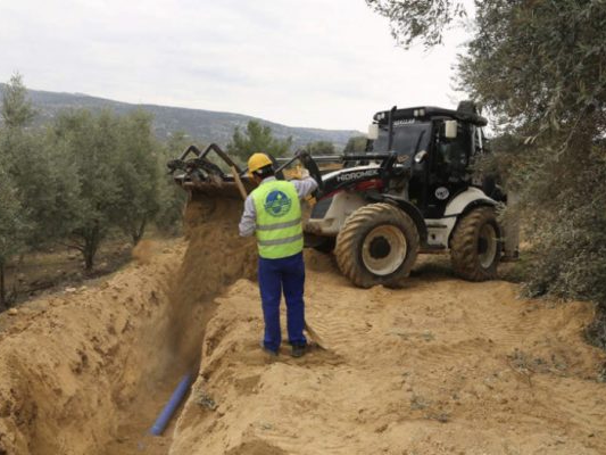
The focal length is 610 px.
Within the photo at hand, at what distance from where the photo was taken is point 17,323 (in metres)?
7.31

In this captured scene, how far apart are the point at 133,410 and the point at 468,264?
5.99m

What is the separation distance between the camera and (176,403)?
725cm

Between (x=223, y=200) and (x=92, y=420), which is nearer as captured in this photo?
(x=92, y=420)

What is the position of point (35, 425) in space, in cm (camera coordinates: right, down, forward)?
(-255, 189, 579)

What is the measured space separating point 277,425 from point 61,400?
3.03 metres

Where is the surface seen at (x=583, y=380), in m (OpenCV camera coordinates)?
(2.55, 1.39, 5.60)

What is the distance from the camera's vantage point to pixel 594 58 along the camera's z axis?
14.1ft

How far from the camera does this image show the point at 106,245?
24.9 meters

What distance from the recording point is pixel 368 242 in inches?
368

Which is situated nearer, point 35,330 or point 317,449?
point 317,449

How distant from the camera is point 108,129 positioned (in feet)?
67.8

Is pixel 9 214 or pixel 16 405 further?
pixel 9 214

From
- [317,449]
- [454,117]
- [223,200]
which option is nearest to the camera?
[317,449]

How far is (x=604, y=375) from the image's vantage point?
562 cm

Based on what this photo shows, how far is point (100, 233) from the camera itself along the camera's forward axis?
19.2 m

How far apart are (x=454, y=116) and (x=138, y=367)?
651cm

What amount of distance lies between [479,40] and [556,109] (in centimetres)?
236

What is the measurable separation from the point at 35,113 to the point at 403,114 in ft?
60.1

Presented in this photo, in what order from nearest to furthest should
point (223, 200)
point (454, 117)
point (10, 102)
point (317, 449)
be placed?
point (317, 449) < point (223, 200) < point (454, 117) < point (10, 102)

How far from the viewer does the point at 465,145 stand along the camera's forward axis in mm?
10751

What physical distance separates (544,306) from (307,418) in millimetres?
4855

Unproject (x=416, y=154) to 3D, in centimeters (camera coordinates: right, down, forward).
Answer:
(192, -124, 1036)
